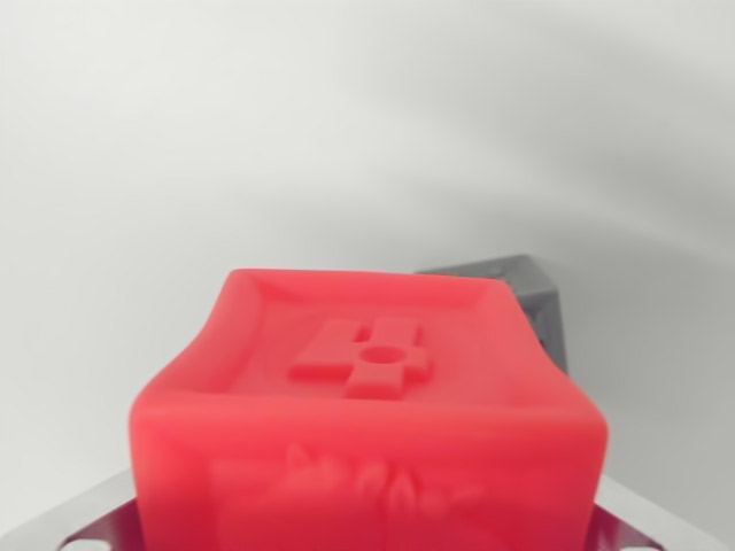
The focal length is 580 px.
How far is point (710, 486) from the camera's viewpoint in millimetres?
312

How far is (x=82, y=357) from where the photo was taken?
29.4 centimetres

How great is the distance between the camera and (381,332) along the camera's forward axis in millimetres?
91

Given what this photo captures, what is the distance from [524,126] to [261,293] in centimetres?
19.3

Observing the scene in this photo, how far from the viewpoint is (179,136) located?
0.263 meters

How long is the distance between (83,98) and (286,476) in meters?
0.244

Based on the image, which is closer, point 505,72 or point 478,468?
point 478,468

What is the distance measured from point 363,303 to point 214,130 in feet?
0.612

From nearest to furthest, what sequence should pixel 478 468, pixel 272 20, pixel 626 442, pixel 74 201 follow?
pixel 478 468
pixel 272 20
pixel 74 201
pixel 626 442

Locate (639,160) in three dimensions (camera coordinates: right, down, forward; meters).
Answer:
(0.119, -0.053, 0.264)

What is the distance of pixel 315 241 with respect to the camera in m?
0.276

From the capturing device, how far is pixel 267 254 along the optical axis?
278 mm

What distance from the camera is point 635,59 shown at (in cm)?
25.2

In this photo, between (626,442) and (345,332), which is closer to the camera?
(345,332)

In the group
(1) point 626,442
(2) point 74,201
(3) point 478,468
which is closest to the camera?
(3) point 478,468

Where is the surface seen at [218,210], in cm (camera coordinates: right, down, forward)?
(-7.3, -3.1, 27.2)

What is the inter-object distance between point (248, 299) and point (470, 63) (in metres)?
0.192

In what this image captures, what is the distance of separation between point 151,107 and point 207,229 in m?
0.058

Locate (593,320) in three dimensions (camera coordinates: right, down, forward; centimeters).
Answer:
(10.7, 2.1, 28.6)

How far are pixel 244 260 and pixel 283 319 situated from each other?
18.8 cm

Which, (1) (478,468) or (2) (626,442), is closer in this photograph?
(1) (478,468)

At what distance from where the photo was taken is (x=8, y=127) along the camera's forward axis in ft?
0.859

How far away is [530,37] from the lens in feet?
0.819
